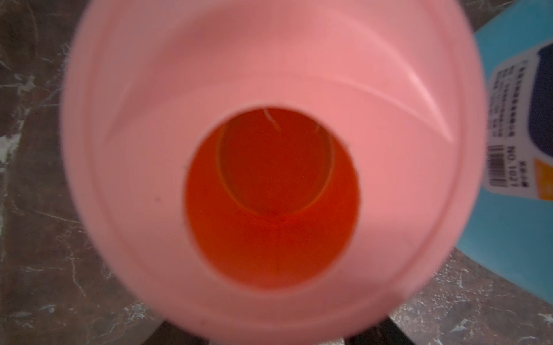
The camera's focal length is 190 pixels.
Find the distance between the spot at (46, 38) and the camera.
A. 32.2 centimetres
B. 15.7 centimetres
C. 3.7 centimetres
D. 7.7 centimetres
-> B.
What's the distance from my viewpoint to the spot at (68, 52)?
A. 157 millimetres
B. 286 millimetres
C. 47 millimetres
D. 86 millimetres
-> A.
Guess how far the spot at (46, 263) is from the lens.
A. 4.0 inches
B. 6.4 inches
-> B.
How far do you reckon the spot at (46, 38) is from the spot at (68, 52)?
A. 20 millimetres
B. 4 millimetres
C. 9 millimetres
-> A.
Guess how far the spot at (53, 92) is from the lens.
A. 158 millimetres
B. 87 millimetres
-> A.
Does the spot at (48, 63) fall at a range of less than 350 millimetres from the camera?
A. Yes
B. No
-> A.
